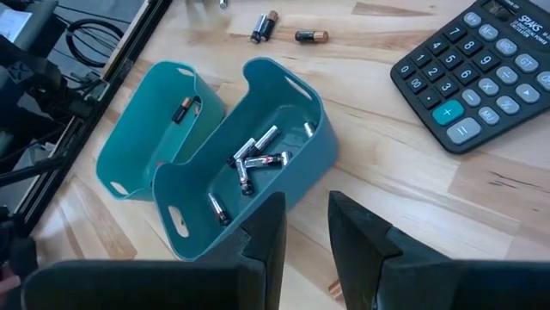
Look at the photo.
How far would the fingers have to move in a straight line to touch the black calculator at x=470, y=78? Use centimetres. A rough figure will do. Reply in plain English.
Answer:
Measured from the fingertips, the black calculator at x=470, y=78 is 22 cm away.
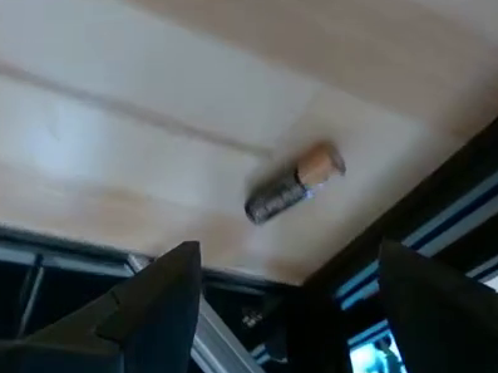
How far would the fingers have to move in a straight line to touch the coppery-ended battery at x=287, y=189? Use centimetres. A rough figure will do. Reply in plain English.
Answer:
Measured from the fingertips, the coppery-ended battery at x=287, y=189 is 8 cm away.
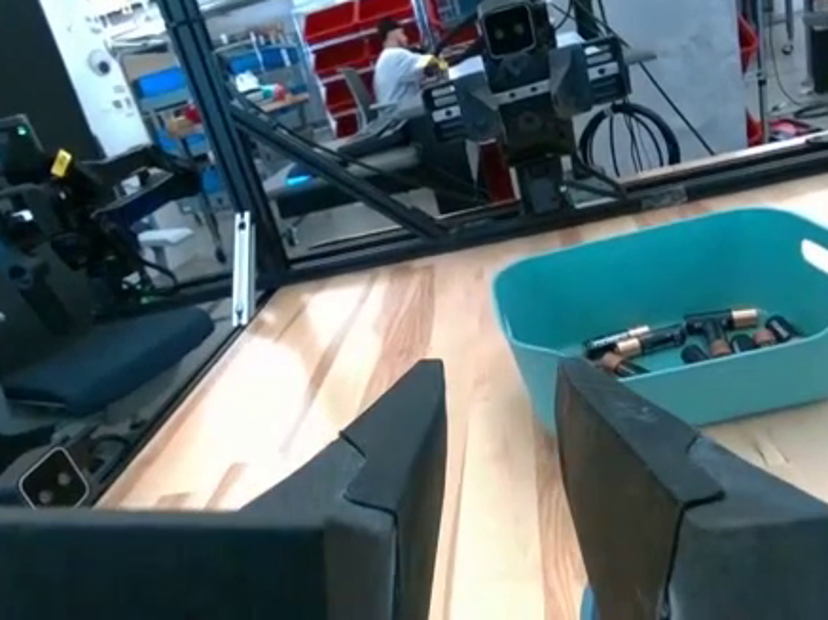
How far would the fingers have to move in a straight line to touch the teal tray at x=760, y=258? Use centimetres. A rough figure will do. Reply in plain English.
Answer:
Measured from the fingertips, the teal tray at x=760, y=258 is 38 cm away.
